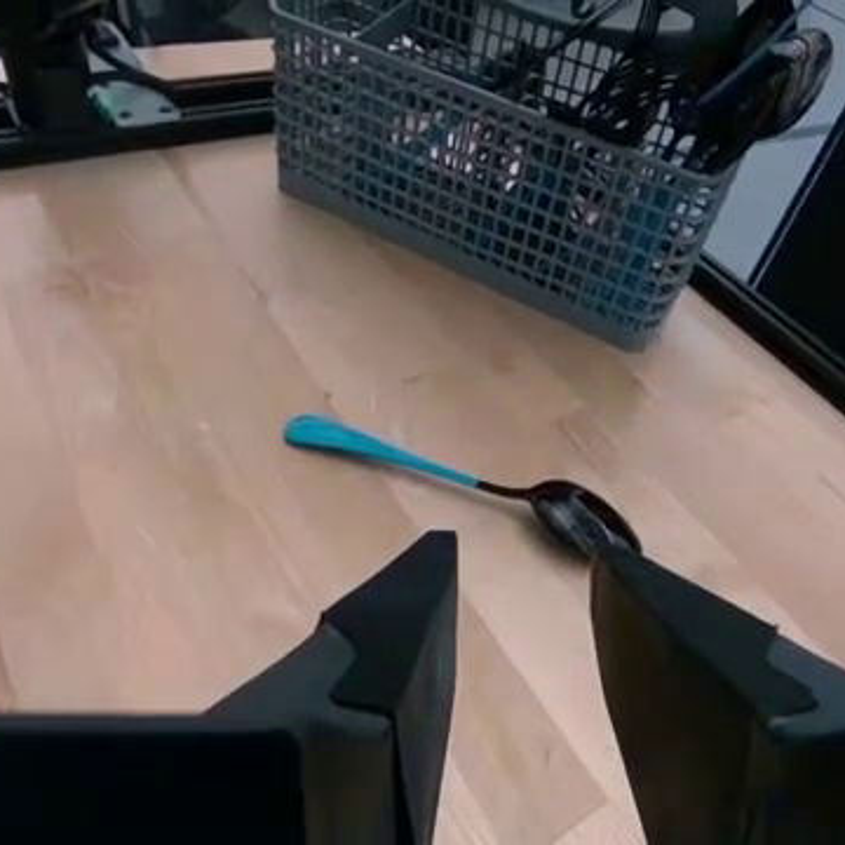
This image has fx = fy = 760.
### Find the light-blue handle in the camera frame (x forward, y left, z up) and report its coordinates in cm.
(40.9, 8.0, -0.3)

